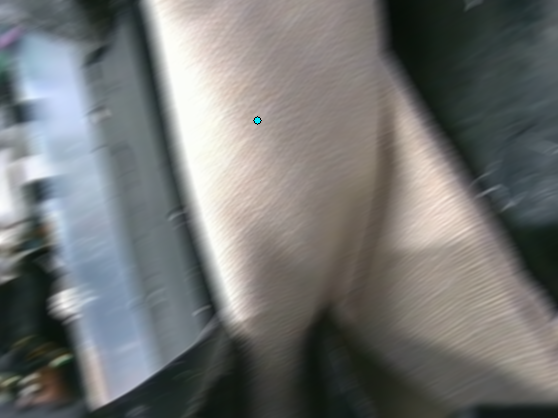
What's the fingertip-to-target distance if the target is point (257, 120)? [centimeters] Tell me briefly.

Point (257, 120) is 6.4 centimeters away.

